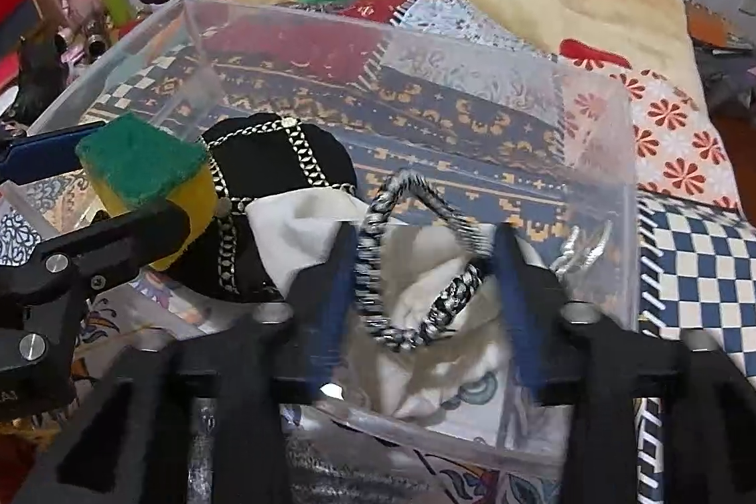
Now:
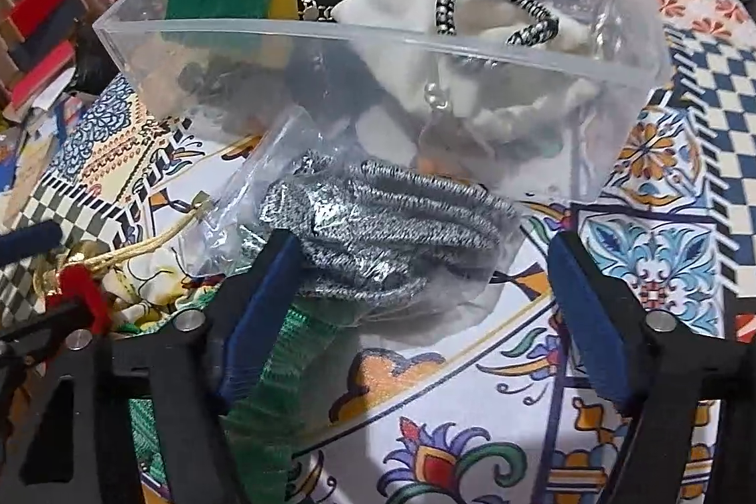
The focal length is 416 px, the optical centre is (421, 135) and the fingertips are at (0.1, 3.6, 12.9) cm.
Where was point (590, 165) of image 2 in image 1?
[522, 413]
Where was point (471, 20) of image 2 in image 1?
[399, 269]
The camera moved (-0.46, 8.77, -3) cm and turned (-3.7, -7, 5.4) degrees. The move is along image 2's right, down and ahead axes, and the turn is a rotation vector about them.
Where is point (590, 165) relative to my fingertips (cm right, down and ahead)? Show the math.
In image 1: (522, 413)
Lens distortion: too large to triangulate
Depth ~ 13.6 cm
Right of the camera ~ 5.9 cm
Down from the camera ~ 1.1 cm
Offset = (right, down, depth) - fingertips = (5.9, 1.1, 13.6) - (0.1, 3.6, 12.9) = (5.8, -2.5, 0.7) cm
Is that point where the fingertips would close? no
